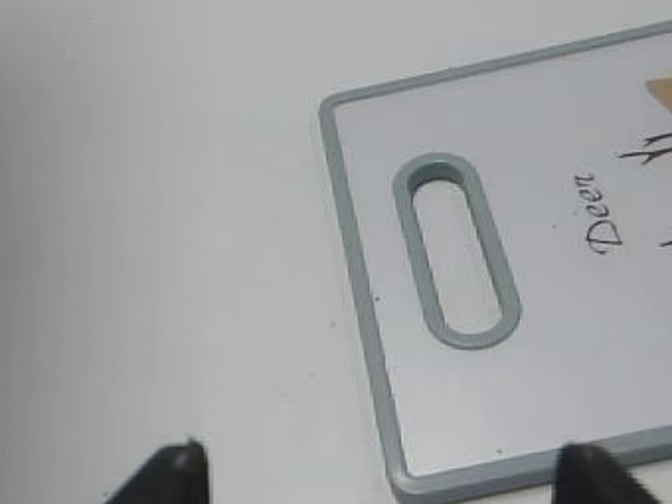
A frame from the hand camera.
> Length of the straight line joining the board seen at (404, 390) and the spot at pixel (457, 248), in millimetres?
74 mm
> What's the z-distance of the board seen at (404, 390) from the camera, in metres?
0.373 m
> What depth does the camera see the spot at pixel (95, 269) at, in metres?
0.444 m
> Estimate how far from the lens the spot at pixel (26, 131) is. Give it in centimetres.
51.1 cm
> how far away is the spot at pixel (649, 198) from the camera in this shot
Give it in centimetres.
41.4 cm
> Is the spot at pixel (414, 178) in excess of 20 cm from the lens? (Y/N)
Y
